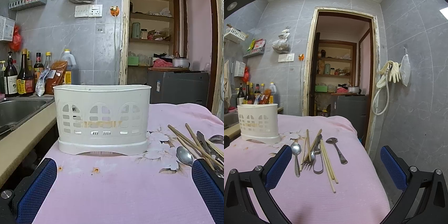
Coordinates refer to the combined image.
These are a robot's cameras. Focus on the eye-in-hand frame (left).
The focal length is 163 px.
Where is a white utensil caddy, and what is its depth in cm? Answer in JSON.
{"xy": [102, 120], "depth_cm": 28.2}
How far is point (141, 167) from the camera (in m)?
0.265
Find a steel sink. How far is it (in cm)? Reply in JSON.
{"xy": [11, 112], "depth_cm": 70.5}
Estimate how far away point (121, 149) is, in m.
0.300
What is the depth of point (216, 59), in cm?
101.2
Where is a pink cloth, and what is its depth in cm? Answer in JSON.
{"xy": [122, 212], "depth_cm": 17.4}
